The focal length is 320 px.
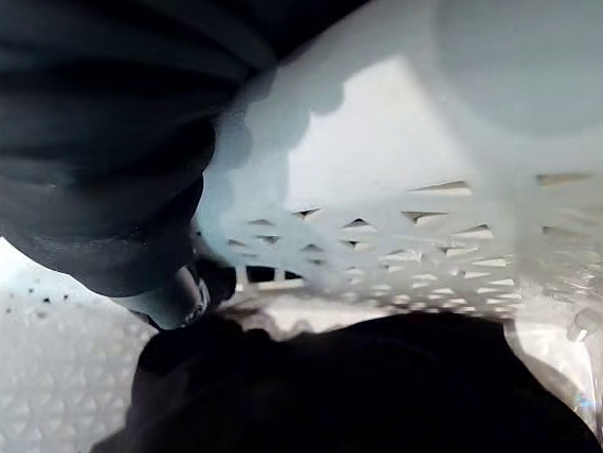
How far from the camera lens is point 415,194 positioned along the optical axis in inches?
2.96

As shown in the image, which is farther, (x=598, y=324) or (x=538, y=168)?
(x=598, y=324)

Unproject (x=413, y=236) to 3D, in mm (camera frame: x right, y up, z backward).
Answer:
(31, -3, -89)

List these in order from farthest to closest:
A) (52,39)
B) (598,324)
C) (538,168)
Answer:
(598,324) → (538,168) → (52,39)

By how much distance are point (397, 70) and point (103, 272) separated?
7.2 cm

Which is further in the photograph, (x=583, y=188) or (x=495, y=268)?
(x=495, y=268)

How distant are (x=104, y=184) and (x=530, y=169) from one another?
78 mm

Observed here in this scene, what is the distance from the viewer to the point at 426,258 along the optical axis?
103mm

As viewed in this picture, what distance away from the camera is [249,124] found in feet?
0.225

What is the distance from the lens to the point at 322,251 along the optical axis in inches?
4.17

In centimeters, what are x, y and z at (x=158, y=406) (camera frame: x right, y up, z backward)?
(-6.8, -8.5, -14.9)

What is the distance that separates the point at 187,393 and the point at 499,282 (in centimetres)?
15.0

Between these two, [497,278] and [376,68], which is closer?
[376,68]

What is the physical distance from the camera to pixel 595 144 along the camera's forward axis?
0.182 ft

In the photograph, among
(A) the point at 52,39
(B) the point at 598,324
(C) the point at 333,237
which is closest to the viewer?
(A) the point at 52,39

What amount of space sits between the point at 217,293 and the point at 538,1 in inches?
4.27

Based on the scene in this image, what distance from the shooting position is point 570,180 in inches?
2.48

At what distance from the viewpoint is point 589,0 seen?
0.043m

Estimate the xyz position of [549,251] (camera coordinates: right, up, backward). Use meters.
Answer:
(0.071, -0.007, -0.090)

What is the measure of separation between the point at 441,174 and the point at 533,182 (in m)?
0.018

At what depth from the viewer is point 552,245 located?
86mm

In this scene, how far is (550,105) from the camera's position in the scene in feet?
0.173
